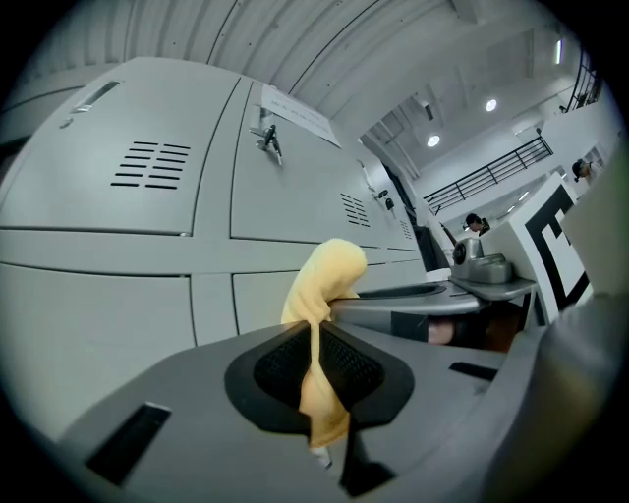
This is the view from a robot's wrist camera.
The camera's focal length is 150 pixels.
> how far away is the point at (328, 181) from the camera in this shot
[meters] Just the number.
0.241
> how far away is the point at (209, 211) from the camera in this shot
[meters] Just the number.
0.110
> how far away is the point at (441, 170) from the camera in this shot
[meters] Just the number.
4.406
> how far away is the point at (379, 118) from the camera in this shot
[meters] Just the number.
1.091
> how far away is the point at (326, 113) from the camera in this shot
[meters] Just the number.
1.206
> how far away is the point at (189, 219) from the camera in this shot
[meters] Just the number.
0.098
